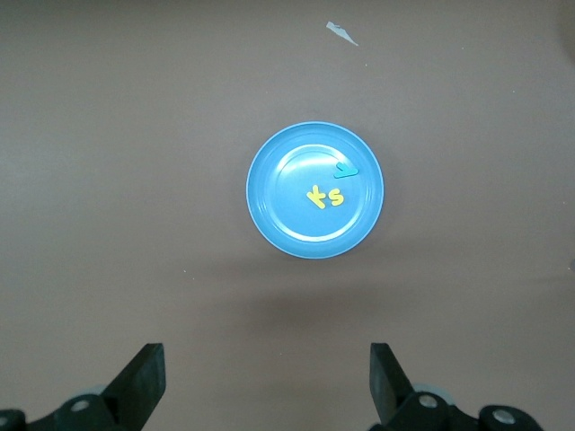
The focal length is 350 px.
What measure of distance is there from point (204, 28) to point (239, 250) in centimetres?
33.5

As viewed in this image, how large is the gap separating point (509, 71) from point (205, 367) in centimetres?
64.3

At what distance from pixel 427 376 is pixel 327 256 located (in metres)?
0.252

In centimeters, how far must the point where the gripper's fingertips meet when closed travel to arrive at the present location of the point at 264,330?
40.5

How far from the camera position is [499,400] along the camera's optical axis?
54.0 cm

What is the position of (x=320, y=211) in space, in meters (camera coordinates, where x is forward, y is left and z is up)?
(0.521, -0.045, 0.012)

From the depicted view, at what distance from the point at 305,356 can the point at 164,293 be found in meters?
0.246

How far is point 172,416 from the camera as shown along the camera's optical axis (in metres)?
0.576

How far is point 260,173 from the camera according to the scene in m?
0.510

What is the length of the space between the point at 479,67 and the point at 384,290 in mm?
352

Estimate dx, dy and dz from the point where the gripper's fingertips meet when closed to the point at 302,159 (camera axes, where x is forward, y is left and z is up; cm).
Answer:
(35.0, -2.8, 15.1)

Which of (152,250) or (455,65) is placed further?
(152,250)

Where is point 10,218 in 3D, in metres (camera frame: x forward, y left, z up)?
(0.558, 0.453, 0.001)

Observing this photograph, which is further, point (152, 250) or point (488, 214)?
point (152, 250)

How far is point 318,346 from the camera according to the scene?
54.8cm

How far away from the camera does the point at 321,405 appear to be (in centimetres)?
55.8

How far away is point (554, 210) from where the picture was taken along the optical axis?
1.666 ft

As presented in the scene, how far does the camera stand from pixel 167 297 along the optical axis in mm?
556

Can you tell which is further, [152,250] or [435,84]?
[152,250]

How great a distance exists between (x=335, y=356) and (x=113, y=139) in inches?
19.09

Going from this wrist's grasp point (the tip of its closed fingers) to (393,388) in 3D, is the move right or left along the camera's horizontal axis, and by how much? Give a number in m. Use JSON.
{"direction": "right", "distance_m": 0.044}

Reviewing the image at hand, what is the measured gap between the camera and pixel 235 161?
0.528 meters

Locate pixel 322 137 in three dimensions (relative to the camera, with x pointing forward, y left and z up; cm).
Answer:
(50.3, -4.6, 11.8)

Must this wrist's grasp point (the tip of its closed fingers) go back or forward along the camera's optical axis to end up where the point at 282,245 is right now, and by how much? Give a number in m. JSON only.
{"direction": "forward", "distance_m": 0.352}

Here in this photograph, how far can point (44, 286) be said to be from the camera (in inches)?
22.30
